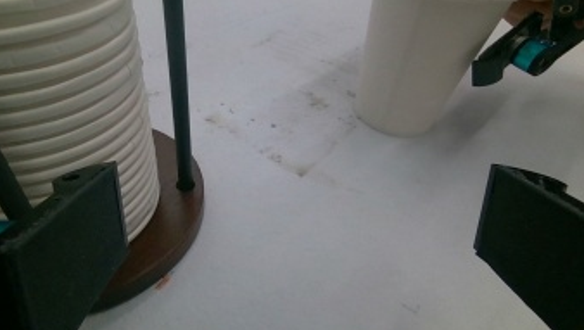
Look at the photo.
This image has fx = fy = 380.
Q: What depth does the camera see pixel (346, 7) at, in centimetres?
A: 41.9 centimetres
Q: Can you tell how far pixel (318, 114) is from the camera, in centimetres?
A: 25.3 centimetres
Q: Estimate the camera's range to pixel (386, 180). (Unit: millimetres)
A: 213 millimetres
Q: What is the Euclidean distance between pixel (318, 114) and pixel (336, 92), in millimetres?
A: 36 millimetres
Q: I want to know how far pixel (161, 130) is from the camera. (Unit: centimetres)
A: 21.8 centimetres
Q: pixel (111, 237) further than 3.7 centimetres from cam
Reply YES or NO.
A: YES
